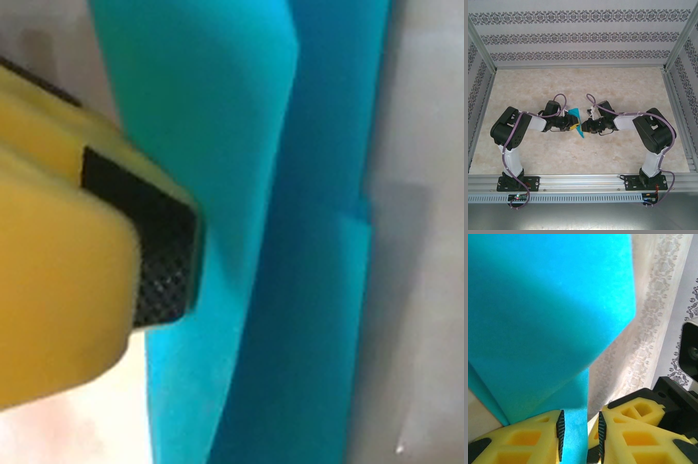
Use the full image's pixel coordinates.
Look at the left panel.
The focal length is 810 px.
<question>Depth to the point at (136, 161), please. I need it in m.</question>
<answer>Relative to the camera, the point at (136, 161) sits at a depth of 0.104 meters.</answer>
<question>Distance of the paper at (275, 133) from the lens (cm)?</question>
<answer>Measured from the camera, the paper at (275, 133) is 9.3 centimeters away.</answer>
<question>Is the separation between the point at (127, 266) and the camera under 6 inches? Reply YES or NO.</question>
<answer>YES.</answer>
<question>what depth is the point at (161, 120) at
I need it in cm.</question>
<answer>The distance from the camera to the point at (161, 120) is 10.8 centimeters.</answer>
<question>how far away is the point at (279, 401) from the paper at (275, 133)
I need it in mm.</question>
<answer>In the real scene, the paper at (275, 133) and the point at (279, 401) are separated by 31 millimeters, point to point.</answer>
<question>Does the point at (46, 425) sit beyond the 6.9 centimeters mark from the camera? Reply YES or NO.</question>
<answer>YES.</answer>
